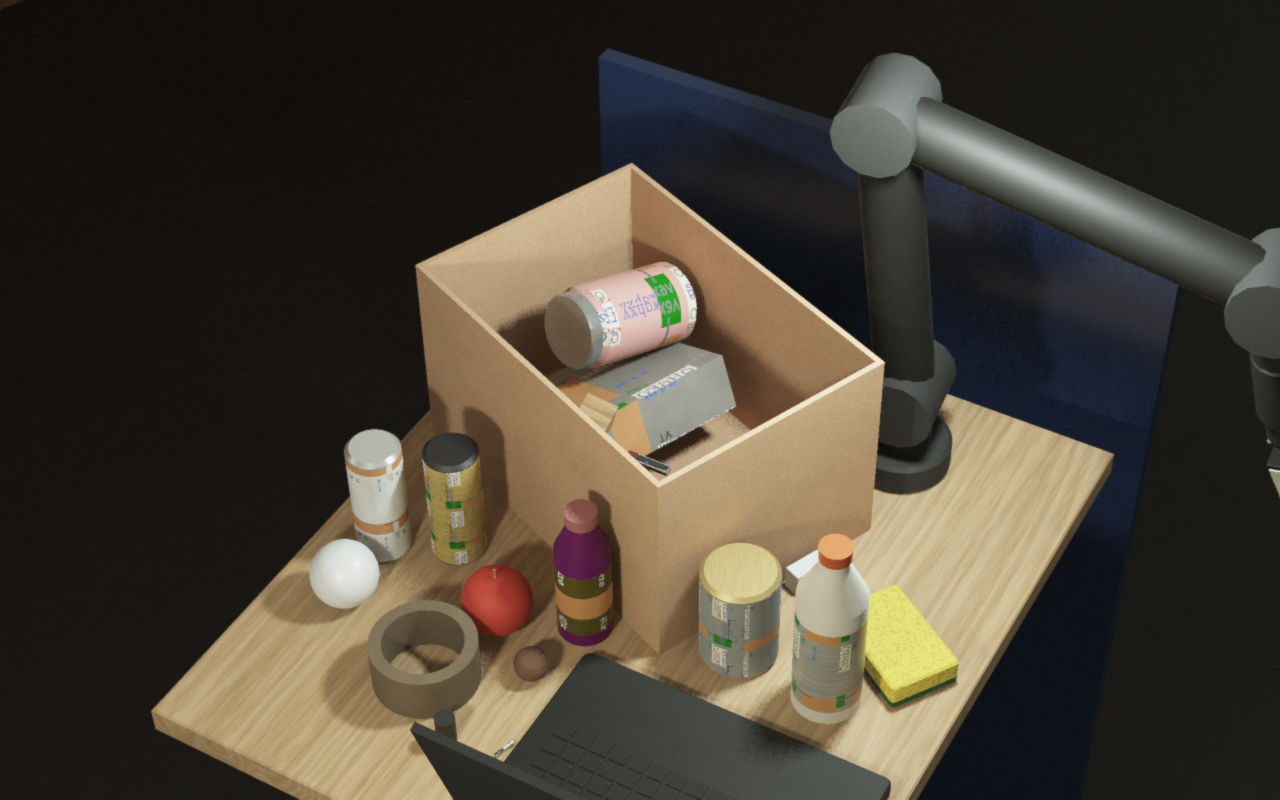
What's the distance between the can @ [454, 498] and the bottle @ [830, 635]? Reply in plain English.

roughly 0.39 m

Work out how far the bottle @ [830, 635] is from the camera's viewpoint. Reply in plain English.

Maybe 1.95 m.

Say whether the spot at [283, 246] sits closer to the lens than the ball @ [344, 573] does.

nope

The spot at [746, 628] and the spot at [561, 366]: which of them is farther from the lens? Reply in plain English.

Looks like the spot at [561, 366].

